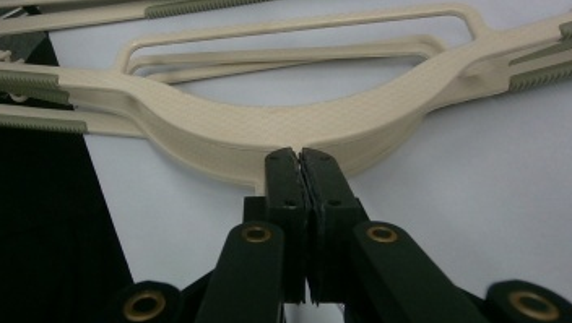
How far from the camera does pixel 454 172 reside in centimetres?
14.8

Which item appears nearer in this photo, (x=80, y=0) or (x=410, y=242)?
(x=410, y=242)

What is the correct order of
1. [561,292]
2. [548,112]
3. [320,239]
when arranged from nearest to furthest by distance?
[320,239] < [561,292] < [548,112]

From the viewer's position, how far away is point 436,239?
0.139 m

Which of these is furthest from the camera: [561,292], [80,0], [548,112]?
[80,0]

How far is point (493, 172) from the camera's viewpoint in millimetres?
147

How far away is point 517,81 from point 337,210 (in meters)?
0.126

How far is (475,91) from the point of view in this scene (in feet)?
0.503

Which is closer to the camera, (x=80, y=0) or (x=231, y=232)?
(x=231, y=232)

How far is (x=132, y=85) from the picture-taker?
4.85 inches

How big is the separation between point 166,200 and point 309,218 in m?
0.093

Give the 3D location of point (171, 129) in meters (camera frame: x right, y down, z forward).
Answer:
(-0.038, -0.011, 0.116)

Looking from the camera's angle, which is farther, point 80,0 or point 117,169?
point 80,0

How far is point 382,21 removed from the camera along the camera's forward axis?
0.180 meters

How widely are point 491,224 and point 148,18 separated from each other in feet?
0.646

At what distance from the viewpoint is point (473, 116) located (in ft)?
0.516

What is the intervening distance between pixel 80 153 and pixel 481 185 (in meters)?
0.199

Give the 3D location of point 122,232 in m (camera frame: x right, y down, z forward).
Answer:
(-0.071, 0.031, 0.149)

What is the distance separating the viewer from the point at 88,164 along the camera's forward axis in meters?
0.176

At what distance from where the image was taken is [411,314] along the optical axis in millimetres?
51

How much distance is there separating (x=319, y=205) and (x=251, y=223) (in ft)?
0.051

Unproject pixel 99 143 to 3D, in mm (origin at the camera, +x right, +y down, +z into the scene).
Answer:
(-91, -9, 167)
